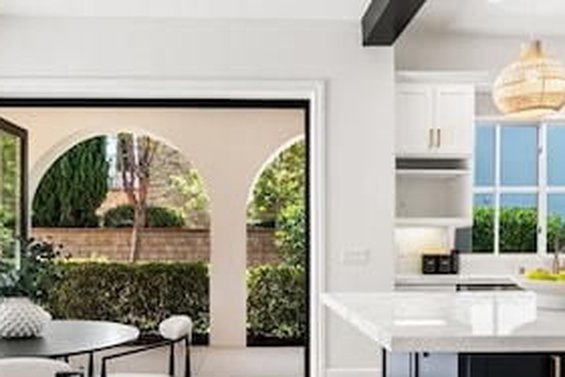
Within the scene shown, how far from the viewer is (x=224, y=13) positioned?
15.7 feet

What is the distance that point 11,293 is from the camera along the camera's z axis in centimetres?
300

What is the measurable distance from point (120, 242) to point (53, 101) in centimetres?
412

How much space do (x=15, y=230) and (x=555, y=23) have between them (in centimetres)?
461

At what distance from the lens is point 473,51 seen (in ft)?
18.1

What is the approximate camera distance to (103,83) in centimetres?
482

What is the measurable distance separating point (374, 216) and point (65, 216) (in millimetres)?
5789

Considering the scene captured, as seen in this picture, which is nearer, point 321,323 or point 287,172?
point 321,323

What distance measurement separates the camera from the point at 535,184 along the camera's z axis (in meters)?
5.77

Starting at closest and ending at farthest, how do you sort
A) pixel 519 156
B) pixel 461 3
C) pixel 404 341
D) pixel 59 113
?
1. pixel 404 341
2. pixel 461 3
3. pixel 519 156
4. pixel 59 113

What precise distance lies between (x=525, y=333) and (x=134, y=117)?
5.97 meters

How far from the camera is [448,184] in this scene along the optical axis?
18.3 ft

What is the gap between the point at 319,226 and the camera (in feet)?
16.0

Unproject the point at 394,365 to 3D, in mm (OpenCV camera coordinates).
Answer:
(522, 834, 3079)

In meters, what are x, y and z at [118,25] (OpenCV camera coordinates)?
(-1.18, -1.15, 4.87)

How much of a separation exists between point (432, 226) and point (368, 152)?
906 mm

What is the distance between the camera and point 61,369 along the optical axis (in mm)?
2224

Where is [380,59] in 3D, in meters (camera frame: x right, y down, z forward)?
(0.71, -0.92, 5.00)

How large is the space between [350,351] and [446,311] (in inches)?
93.3

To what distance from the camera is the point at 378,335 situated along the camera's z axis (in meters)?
2.12

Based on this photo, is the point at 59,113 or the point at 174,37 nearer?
the point at 174,37

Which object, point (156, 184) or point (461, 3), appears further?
point (156, 184)

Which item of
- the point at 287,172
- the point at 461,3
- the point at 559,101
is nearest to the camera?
the point at 559,101
